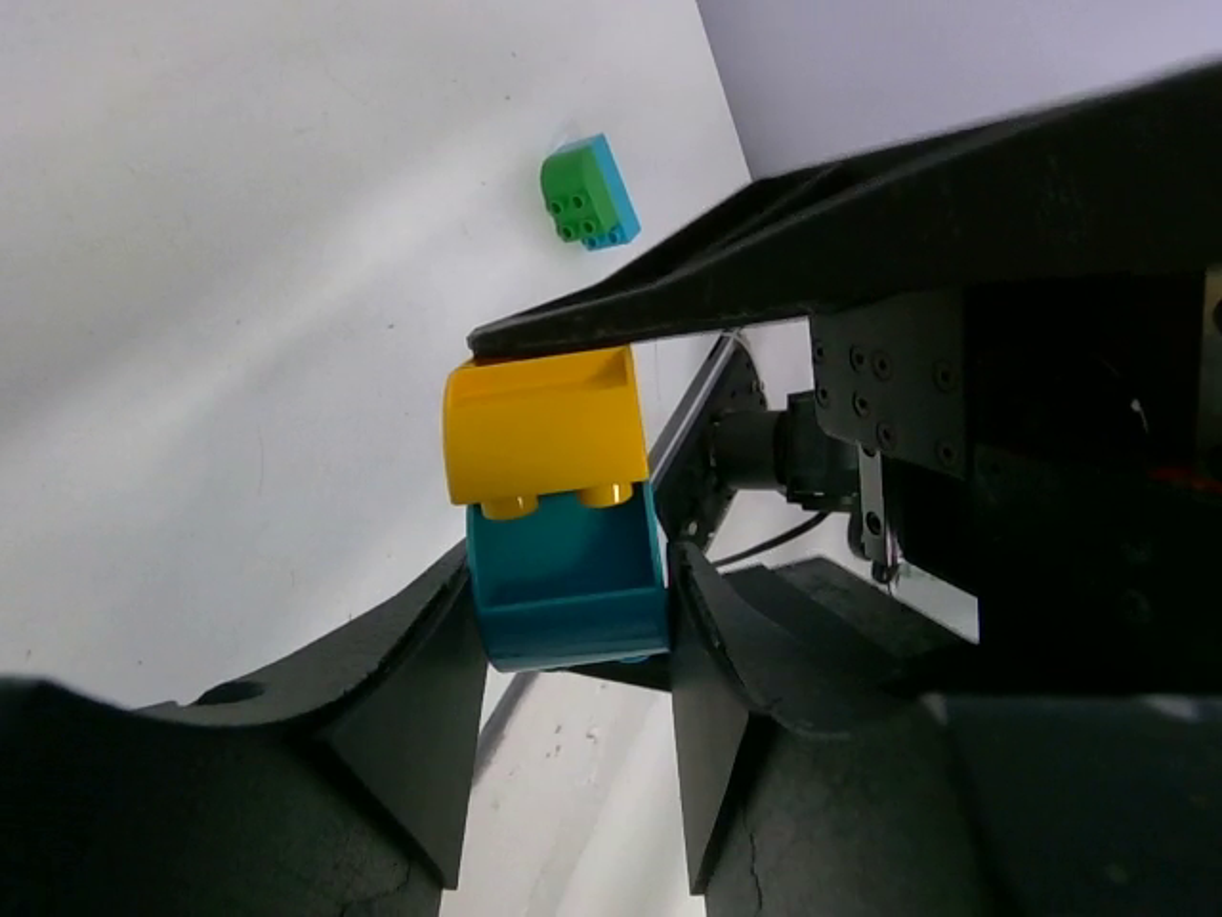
Zoomed in at the bottom of this image and scrolling up, which of the yellow plastic brick located at 548,425 or the teal plastic brick located at 587,199 comes into view first? the yellow plastic brick
Which would a lidar pulse from the camera bounce back from later: the yellow plastic brick located at 548,425 or the teal plastic brick located at 587,199? the teal plastic brick
Once the picture is rotated 180 degrees, which would have the smaller top-origin y pixel value, the teal plastic brick located at 587,199 or the yellow plastic brick located at 548,425? the yellow plastic brick
A list sorted from nearest to farthest from the camera puts the yellow plastic brick located at 548,425 before the teal plastic brick located at 587,199. Is that order correct or wrong? correct
